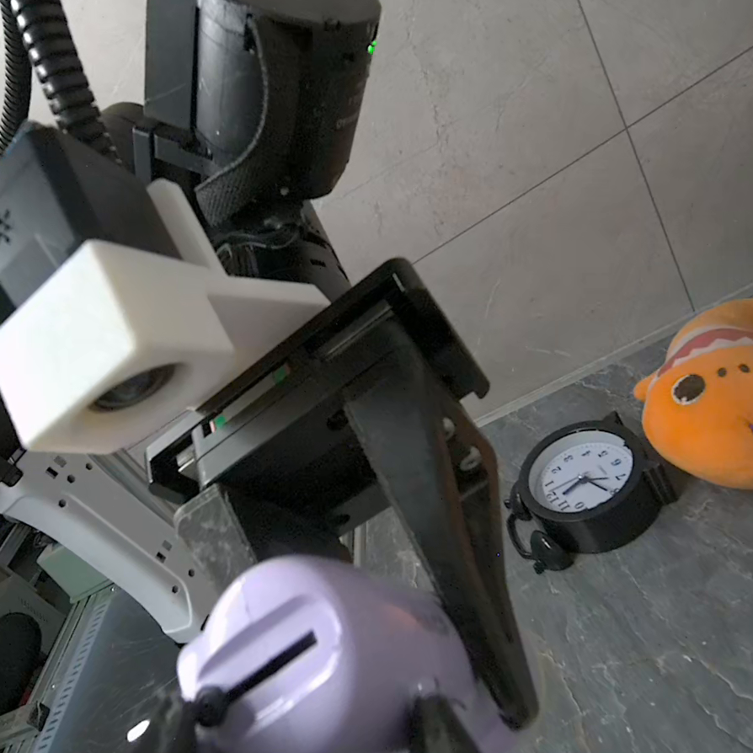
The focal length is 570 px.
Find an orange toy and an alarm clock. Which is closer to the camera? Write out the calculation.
Orange toy: at (746, 400), depth ≈ 37.3 cm
Alarm clock: at (595, 488), depth ≈ 46.5 cm
Comparison: 37.3 < 46.5
Answer: orange toy
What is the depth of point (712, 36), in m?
0.503
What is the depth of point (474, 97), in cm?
55.1
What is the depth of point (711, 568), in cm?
39.7
